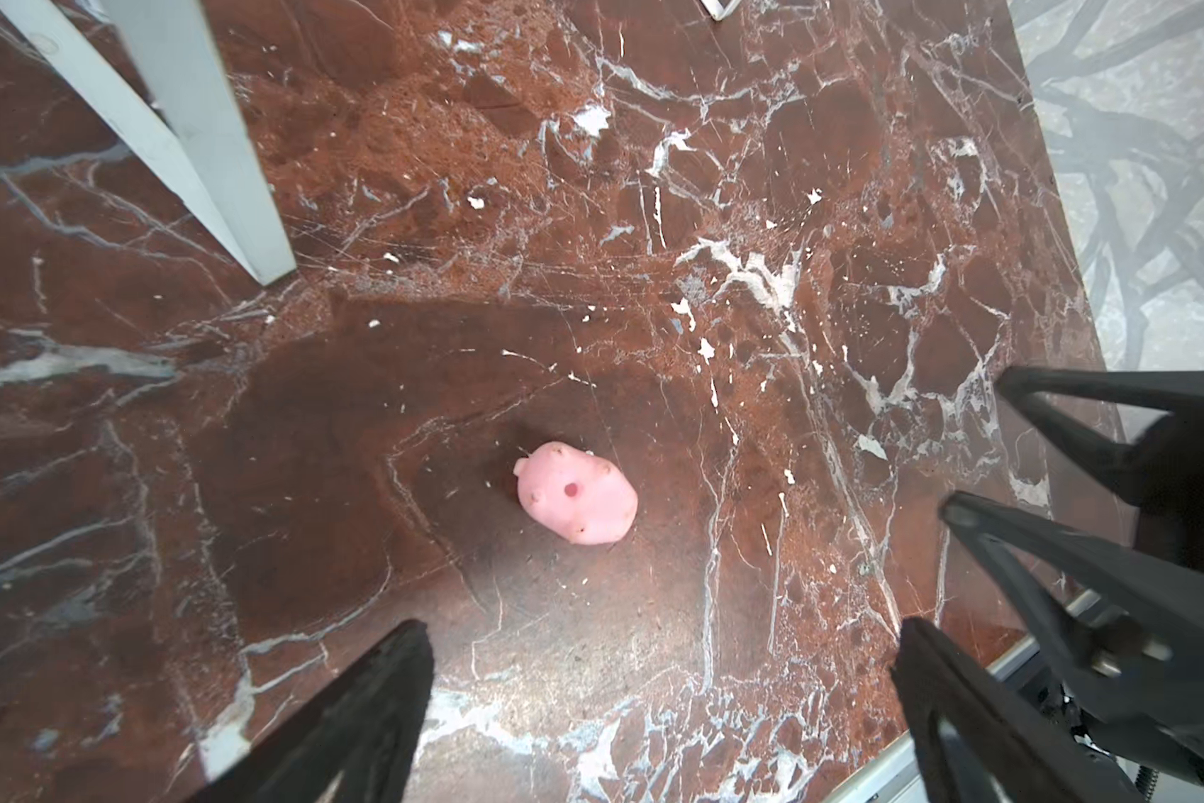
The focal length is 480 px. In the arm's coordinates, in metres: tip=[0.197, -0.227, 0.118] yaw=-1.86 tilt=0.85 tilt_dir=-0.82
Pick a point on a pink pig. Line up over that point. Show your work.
Pink pig: pixel (577, 494)
Spot straight below the gripper: (515, 576)
Offset right in the picture ≈ 0.013 m
Offset up in the picture ≈ 0.029 m
Picture right, in the arm's axes = (cos(yaw), sin(yaw)) = (cos(-1.86), sin(-1.86)) = (-0.285, -0.958)
Picture up, in the arm's axes = (-sin(yaw), cos(yaw)) = (0.958, -0.285)
Move = offset right * picture right + offset up * picture up = 0.013 * (-0.285, -0.958) + 0.029 * (0.958, -0.285) = (0.024, -0.021) m
Target = tip + move = (0.197, -0.227) + (0.024, -0.021) = (0.221, -0.248) m
Distance to move = sqrt(0.024^2 + (-0.021)^2) = 0.032 m
Lined up before the move (within 0.02 m)? 0.032 >= 0.02, so no
